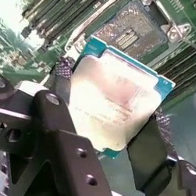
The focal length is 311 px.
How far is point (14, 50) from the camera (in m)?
0.30
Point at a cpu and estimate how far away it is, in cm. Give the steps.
Location: (125, 91)
Edges: (70, 77), (145, 122)
Span in pixels = sqrt((145 - 70)^2 + (122 - 77)^2) = 87 px
Physical span ≈ 4.2 cm
Distance = focal length * physical span / span in pixels = 311 * 4.2 / 87 = 15.0 cm
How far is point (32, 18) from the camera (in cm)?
27.6
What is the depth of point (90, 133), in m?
0.15
